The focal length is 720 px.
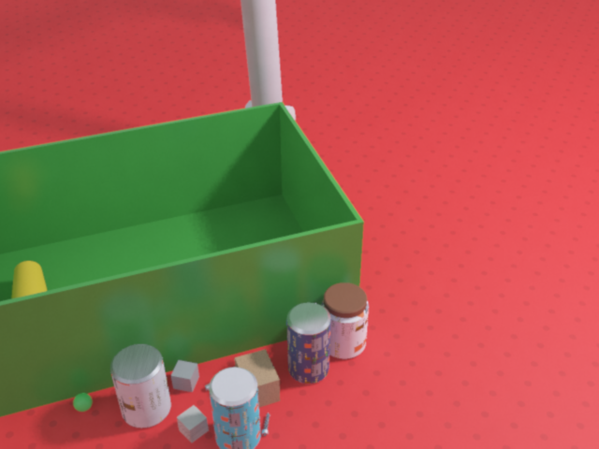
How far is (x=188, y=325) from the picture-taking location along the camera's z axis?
3.622ft

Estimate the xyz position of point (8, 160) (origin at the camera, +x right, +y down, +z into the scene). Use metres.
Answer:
(-0.514, -0.113, 1.267)

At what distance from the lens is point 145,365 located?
1022mm

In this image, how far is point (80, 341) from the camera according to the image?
1050 mm

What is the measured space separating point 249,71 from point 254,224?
307 millimetres

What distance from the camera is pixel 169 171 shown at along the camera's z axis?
1393 millimetres

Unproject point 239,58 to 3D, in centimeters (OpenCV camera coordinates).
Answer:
(-17.2, -47.3, 203.8)

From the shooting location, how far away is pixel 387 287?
4.268 ft

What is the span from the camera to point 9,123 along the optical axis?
1763 millimetres

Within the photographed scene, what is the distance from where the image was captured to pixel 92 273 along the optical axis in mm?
1331

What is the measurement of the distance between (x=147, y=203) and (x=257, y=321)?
408 mm

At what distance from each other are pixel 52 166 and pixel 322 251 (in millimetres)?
543

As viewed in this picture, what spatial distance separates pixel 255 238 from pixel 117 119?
595 millimetres

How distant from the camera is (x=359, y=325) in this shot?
1.126 m

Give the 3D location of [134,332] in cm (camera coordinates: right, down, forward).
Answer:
(-24.8, 16.2, 107.5)

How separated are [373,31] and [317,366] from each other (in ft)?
4.455

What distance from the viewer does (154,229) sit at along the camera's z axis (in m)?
1.432

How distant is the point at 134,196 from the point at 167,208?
7.3 cm

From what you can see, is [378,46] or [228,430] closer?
[228,430]
